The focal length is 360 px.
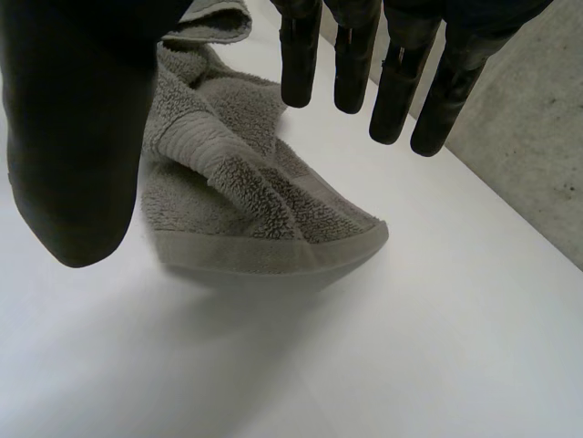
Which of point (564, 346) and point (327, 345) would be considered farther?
point (564, 346)

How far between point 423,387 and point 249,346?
15.1 centimetres

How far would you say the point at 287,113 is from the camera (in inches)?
19.83

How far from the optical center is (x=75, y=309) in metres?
0.24

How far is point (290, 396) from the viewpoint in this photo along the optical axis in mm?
252

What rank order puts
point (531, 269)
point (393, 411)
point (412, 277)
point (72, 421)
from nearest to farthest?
point (72, 421) < point (393, 411) < point (412, 277) < point (531, 269)

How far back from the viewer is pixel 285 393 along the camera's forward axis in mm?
253

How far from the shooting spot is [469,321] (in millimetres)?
363

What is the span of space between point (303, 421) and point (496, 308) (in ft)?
0.87

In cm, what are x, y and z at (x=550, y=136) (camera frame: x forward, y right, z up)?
(54.2, 40.0, 12.1)

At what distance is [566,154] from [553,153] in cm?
1.6

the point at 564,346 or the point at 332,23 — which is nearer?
the point at 564,346

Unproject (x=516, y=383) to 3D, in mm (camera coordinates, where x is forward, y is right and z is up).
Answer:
(335, 216, -158)

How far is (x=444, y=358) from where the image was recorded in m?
0.32

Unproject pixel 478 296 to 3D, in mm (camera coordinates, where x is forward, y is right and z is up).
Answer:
(396, 211, -89)

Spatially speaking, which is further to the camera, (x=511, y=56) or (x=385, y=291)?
(x=511, y=56)

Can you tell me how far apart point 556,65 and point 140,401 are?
0.66 m

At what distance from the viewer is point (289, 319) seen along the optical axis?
11.35 inches

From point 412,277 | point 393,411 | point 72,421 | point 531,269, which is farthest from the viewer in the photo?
point 531,269

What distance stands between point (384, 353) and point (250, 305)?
123 millimetres

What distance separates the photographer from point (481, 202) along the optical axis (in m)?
0.55

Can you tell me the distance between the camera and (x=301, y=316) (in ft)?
0.97

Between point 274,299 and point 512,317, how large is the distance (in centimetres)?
28.2
